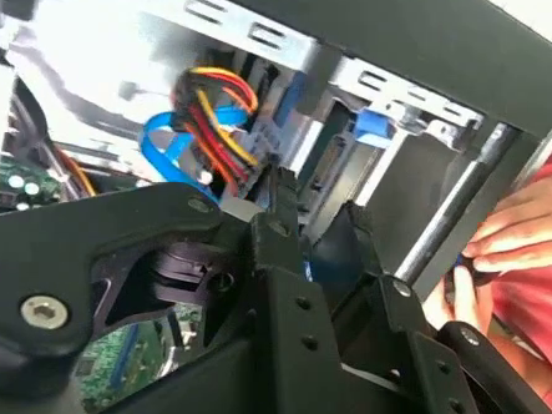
Q1. From where this photo was taken, how far away is the point at (418, 132)?
[A] 41.6 cm [B] 22.7 cm
A1. B

Q2. Find the distance between the point at (193, 38) and the camera.
[A] 32.5 cm [B] 62.8 cm
A2. A

Q3. Depth-wise, the point at (537, 135) or the point at (116, 388): which comes first?
[A] the point at (537, 135) [B] the point at (116, 388)
A3. A

